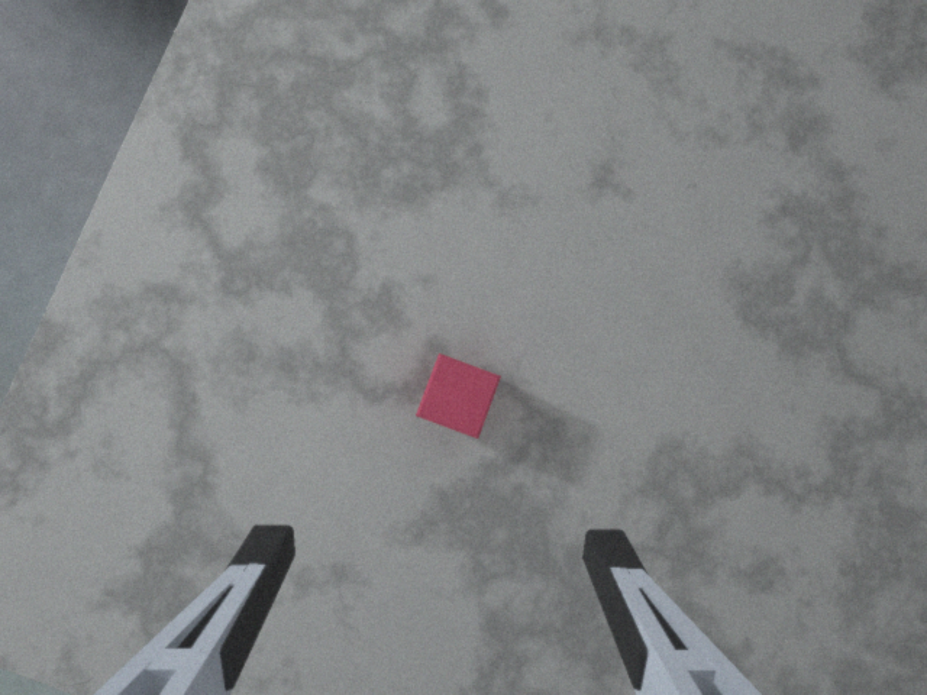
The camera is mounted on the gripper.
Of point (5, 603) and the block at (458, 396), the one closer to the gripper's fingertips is the block at (458, 396).
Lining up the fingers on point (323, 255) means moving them six centimetres to the left and six centimetres up.
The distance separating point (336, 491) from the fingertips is eleven centimetres.
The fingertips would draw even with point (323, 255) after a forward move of thirteen centimetres.
